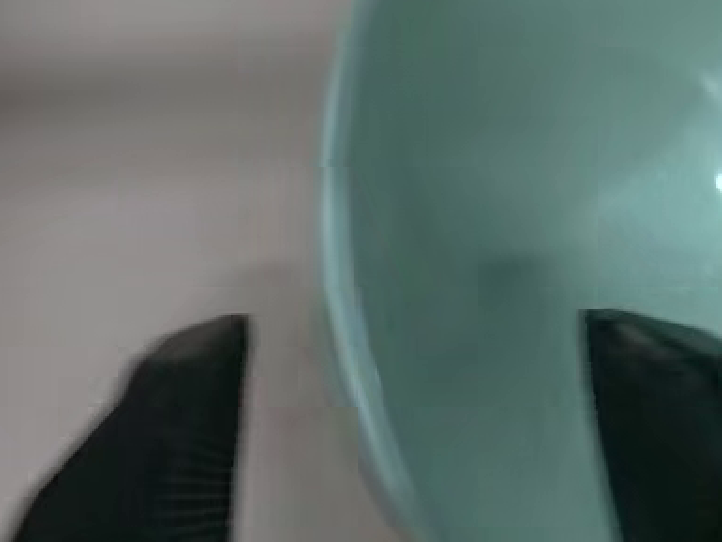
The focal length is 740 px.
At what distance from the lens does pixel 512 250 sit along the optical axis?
12.7cm

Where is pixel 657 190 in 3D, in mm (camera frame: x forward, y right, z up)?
(143, 57, 16)

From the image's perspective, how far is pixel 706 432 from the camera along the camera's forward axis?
0.069 meters

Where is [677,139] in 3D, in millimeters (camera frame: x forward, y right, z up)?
(144, 62, 26)

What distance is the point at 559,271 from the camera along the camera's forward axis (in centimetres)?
13.2

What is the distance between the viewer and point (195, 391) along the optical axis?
7.7cm

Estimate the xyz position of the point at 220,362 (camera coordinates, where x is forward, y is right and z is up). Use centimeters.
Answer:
(8.3, -1.6, -1.0)

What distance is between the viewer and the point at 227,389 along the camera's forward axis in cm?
8.6

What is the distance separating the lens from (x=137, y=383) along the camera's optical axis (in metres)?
0.079

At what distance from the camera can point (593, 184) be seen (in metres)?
0.139

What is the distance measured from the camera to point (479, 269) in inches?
4.73

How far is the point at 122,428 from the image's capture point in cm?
7.2
